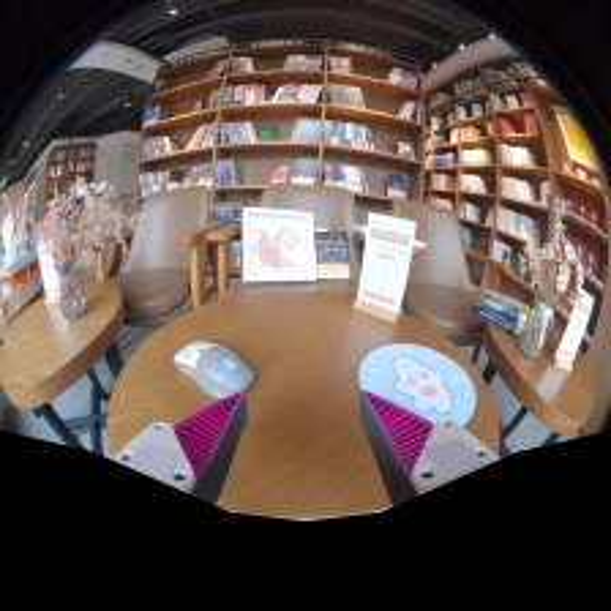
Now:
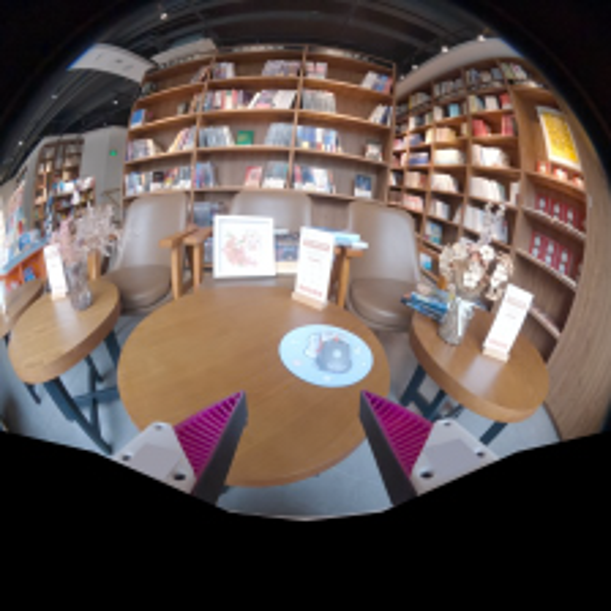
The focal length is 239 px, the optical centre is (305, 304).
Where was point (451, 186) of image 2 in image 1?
[481, 187]
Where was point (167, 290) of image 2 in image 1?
[186, 297]
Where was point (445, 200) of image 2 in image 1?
[475, 202]
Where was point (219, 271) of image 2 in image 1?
[249, 274]
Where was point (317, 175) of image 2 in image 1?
[349, 173]
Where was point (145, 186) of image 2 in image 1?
[162, 186]
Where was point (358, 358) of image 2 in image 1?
[459, 387]
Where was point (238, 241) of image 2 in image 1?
[272, 239]
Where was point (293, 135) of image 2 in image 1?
[321, 130]
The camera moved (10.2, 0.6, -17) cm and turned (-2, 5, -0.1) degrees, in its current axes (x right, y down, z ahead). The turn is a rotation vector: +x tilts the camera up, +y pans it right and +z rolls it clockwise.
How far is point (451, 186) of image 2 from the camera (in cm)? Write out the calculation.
In image 1: (481, 187)
Lens distortion: too large to triangulate
Depth by eye ≈ 217.3 cm
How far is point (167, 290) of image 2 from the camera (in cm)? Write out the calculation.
In image 1: (186, 297)
Lens distortion: too large to triangulate
Depth by eye ≈ 96.2 cm
